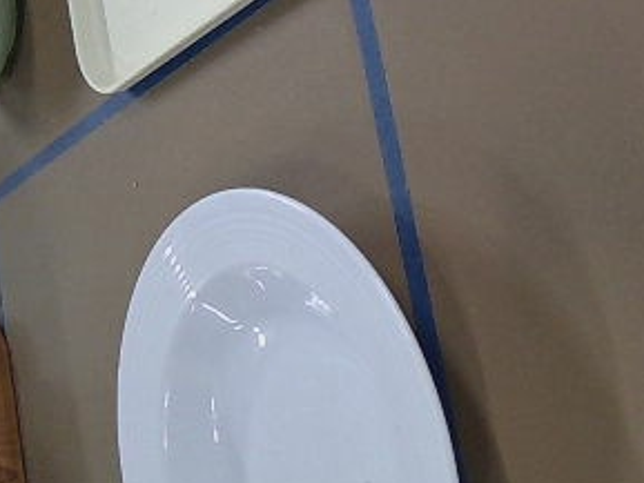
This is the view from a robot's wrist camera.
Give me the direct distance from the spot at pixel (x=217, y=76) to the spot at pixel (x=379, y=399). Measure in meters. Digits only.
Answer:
0.171
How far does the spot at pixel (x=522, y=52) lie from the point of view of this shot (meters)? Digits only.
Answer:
0.328
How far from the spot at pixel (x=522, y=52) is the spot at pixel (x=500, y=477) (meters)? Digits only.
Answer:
0.141
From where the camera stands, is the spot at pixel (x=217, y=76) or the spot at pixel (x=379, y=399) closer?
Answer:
spot at pixel (x=379, y=399)
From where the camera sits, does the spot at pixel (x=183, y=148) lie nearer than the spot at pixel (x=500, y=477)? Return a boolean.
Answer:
false
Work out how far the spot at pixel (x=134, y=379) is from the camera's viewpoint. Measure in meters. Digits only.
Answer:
0.471
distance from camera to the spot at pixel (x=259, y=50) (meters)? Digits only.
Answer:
0.438
